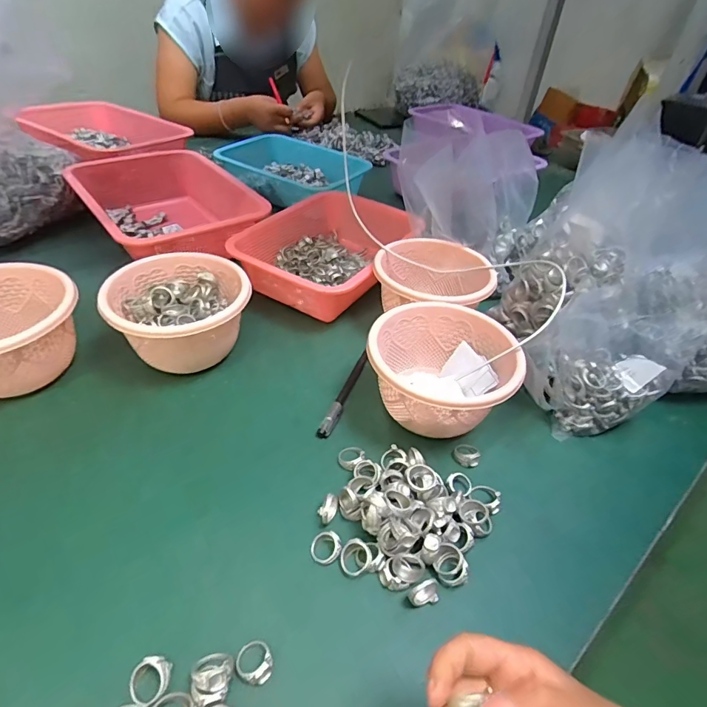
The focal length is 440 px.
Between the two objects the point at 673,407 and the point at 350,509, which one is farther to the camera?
the point at 673,407

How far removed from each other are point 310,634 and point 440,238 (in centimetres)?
48.0

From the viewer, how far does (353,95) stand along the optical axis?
4.695ft

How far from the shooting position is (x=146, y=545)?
0.360 meters

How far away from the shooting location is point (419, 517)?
0.368 metres

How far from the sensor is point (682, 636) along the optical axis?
113.2 centimetres

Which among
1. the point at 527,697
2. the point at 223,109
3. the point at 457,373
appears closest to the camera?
the point at 527,697

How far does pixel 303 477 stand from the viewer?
1.338 ft

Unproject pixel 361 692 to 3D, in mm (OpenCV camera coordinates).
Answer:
(5, 225, 290)

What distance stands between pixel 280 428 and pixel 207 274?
0.709ft

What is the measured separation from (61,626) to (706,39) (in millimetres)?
1352

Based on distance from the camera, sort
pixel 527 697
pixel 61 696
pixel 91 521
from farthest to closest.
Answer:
pixel 91 521 > pixel 61 696 > pixel 527 697

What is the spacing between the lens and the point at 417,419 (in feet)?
1.368

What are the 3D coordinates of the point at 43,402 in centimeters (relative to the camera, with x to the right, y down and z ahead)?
(-32.0, 5.1, 45.0)

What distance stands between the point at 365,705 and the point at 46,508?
299mm

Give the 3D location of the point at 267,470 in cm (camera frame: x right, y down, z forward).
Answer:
(-8.1, 11.1, 41.1)

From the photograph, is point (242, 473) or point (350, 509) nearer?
point (350, 509)

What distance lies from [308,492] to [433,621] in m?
0.144

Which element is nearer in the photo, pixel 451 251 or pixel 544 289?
pixel 544 289

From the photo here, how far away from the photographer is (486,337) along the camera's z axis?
46.8cm

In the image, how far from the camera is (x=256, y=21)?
1124mm

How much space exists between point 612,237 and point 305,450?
1.646 feet

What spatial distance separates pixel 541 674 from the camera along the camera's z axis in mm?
210
